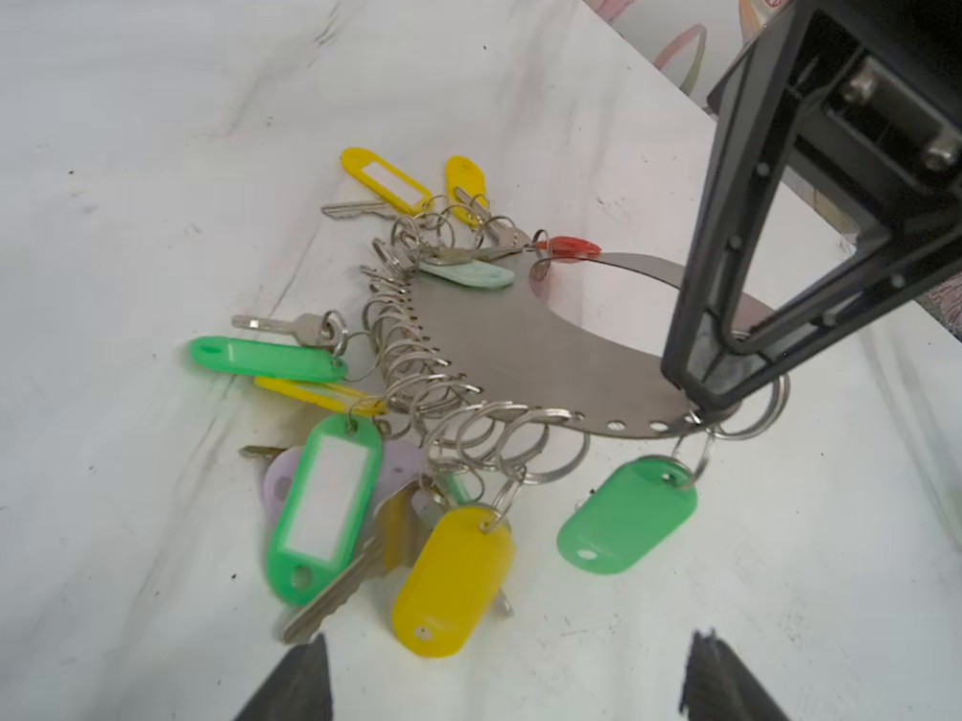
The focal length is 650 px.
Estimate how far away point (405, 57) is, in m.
0.392
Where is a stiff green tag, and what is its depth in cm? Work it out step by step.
Pixel: (229, 356)
Endpoints: (189, 351), (346, 369)
Span in the image = sqrt((346 - 189)^2 + (369 - 351)^2) = 158 px
Real span: about 4.9 cm
Distance from the camera = focal length * real span / span in the image = 650 * 4.9 / 158 = 20.2 cm
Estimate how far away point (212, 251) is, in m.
0.233
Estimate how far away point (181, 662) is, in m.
0.154
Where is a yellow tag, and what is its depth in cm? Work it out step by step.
Pixel: (466, 559)
Endpoints: (415, 653), (492, 511)
Span in the image = sqrt((492 - 415)^2 + (653 - 511)^2) = 162 px
Real span: about 4.3 cm
Distance from the camera = focal length * real span / span in the image = 650 * 4.3 / 162 = 17.3 cm
